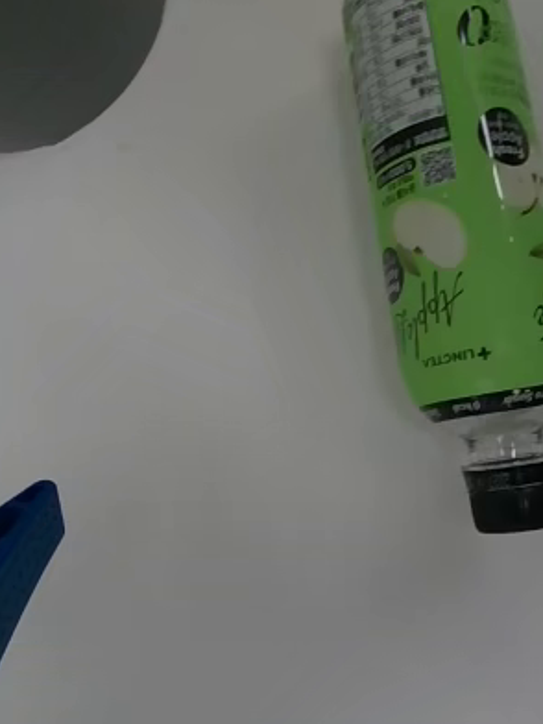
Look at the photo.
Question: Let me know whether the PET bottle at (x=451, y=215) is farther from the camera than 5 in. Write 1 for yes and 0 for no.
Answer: 1

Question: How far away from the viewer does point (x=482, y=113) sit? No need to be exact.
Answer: Looks like 9 in.

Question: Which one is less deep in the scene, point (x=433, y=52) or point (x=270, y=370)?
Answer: The closer one is point (x=433, y=52).

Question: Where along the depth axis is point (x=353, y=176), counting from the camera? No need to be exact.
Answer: Point (x=353, y=176) sits about 12 in away.

